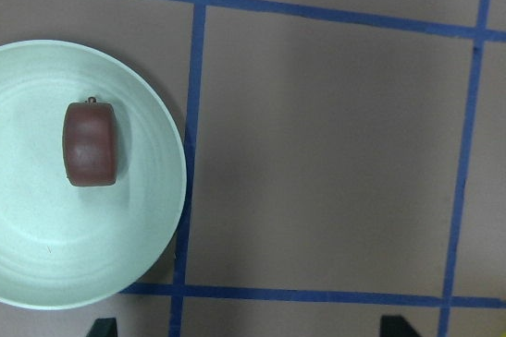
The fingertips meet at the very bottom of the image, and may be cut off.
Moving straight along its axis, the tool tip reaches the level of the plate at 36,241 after 18 cm.
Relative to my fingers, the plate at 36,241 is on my left.
